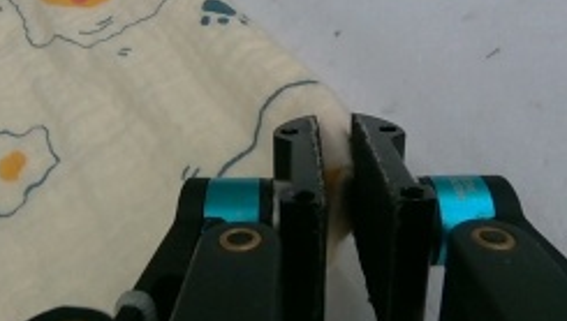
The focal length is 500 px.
Find the distance between point (339, 301) and the camera. Reply in plain English.
Answer:
Looks like 10.8 centimeters.
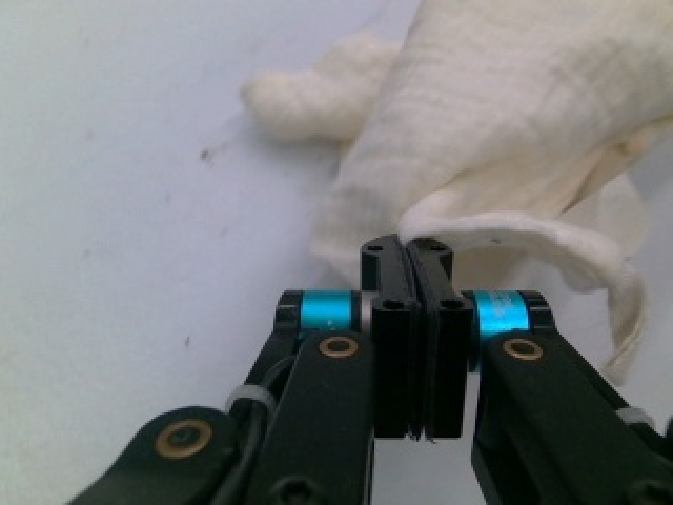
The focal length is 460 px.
Find the distance between point (366, 112) and the camera. Reply in plain English.
Answer:
Looks like 19.5 centimeters.
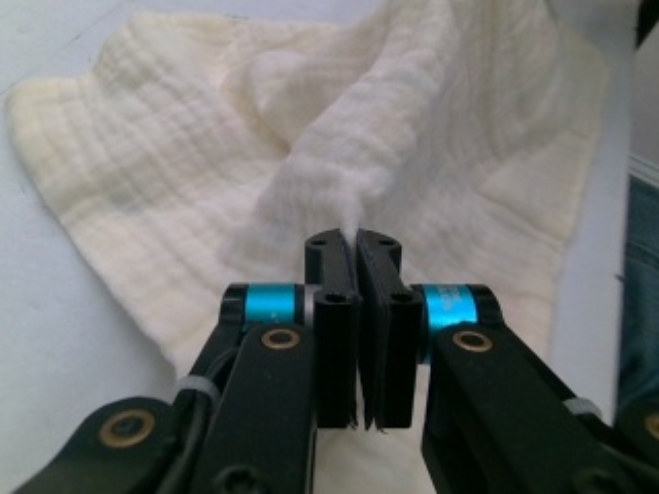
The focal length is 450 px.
Find the distance between point (651, 128) and the camera. Reply in plain English.
Answer:
Looks like 108.9 centimeters.
